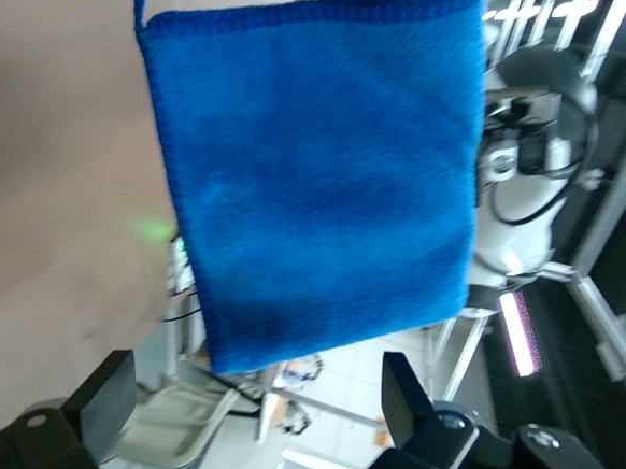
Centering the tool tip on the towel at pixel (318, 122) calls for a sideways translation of 1 inch to the right.
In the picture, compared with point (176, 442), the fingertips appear higher.
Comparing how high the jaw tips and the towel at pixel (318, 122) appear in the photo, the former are lower.
